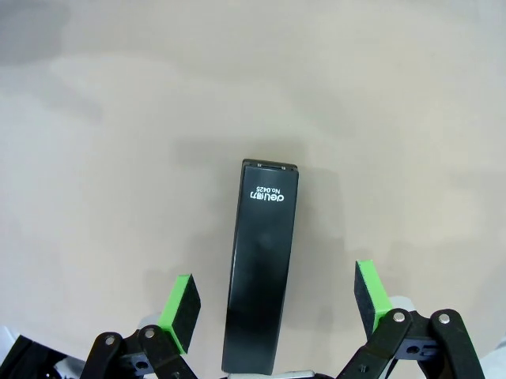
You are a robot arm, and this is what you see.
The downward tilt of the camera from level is 81°.
